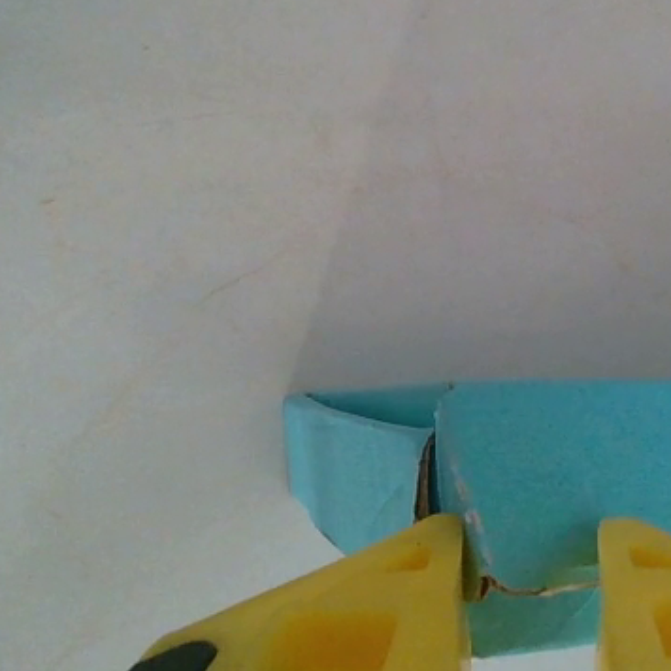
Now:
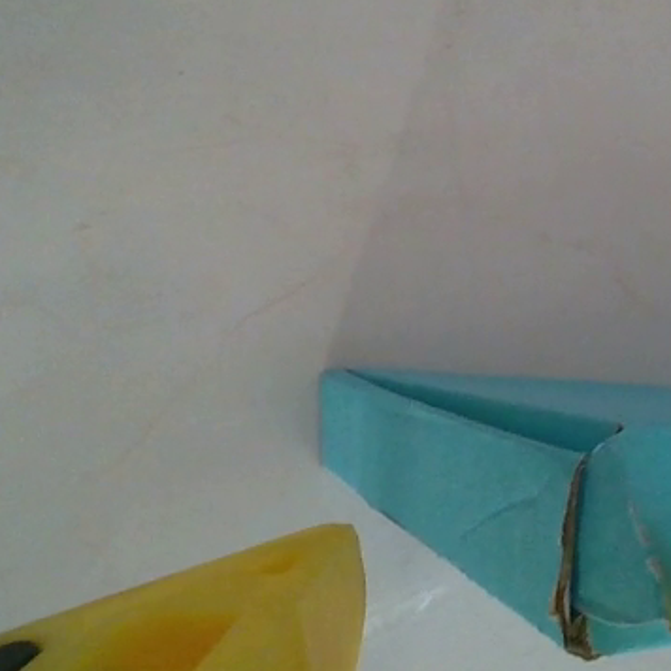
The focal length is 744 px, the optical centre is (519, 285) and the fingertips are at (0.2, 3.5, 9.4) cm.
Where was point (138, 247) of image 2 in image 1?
[101, 221]
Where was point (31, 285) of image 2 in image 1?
out of view
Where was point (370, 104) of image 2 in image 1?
[342, 74]
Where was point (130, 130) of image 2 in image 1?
[94, 104]
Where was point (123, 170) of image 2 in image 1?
[87, 143]
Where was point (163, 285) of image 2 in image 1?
[126, 259]
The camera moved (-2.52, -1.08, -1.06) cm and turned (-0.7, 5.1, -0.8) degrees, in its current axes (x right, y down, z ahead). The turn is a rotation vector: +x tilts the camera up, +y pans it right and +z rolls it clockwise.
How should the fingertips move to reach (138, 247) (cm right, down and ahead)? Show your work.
Match in image 1: (101, 221)
Lens distortion: small
Without the rotation = (101, 221) rotated by (0.7, -5.1, 0.8) degrees = (10, 201)
Disparity in x = 10 - 138 = -128 px
Pixels from centre = 10 - 519 = -509 px
Depth = (focal length * move right - pixels from centre * move ahead) / disparity = (744 * (-2.52) - (-509) * (-1.06)) / (-128) = (-1874.88 - 539.54) / (-128) = -2414.42 / (-128) = 18.9 cm
Right of the camera = (x - centre x) * depth / focal length = (138 - 519) * 18.9 / 744 = -9.7 cm
Down from the camera = (y - centre y) * depth / focal length = (247 - 285) * 18.9 / 744 = -1.0 cm
From the fingertips = (right, down, depth) - fingertips = (-9.7, -1.0, 18.9) - (0.2, 3.5, 9.4) = (-9.9, -4.5, 9.5) cm
Between the fingers? no
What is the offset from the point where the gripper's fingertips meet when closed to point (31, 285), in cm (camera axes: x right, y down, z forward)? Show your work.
Match in image 1: out of view, so can't triangulate
Depth by eye ≈ 17.9 cm
Right of the camera ≈ -11.9 cm
Down from the camera ≈ 0.0 cm
From the fingertips = (right, down, depth) - fingertips = (-11.9, 0.0, 17.9) - (0.2, 3.5, 9.4) = (-12.1, -3.5, 8.5) cm
Between the fingers? no
